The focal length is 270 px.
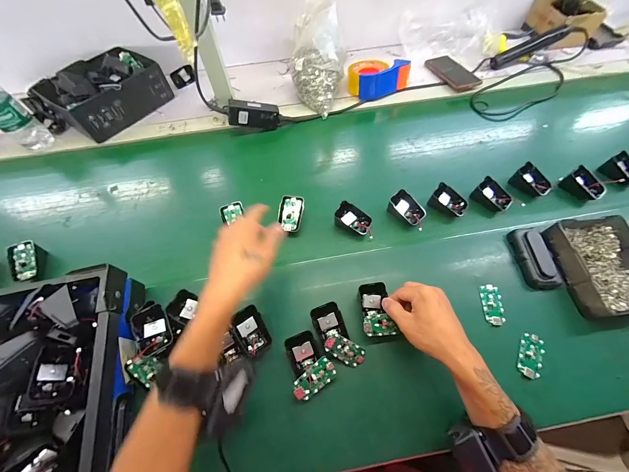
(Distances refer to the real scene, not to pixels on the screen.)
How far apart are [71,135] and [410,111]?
92.5 cm

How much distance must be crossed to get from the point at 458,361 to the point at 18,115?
0.964 meters

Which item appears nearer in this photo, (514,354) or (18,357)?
(18,357)

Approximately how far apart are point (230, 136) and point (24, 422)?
2.014 feet

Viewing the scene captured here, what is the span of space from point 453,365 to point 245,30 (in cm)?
110.0

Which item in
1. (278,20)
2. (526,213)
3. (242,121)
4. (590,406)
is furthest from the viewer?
(278,20)

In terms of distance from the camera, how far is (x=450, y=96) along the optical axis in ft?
2.255

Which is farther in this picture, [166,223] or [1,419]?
[166,223]

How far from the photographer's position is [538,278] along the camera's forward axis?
0.441 meters

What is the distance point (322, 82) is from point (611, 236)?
655 millimetres

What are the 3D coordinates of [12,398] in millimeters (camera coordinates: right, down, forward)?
(-356, 191, 312)

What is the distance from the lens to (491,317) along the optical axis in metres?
0.425

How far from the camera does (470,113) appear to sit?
694 millimetres

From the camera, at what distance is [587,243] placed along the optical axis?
473 mm

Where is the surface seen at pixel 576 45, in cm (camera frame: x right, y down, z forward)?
(75.7, -55.1, 76.6)

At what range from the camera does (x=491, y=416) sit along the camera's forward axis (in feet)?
0.986

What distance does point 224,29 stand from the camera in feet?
2.903

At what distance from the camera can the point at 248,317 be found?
16.00 inches

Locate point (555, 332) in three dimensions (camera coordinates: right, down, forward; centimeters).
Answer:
(37.6, 15.1, 41.3)

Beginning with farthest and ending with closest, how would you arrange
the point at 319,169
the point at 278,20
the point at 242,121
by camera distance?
the point at 278,20 > the point at 319,169 > the point at 242,121

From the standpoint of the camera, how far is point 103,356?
0.344m

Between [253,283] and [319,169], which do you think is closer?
[253,283]
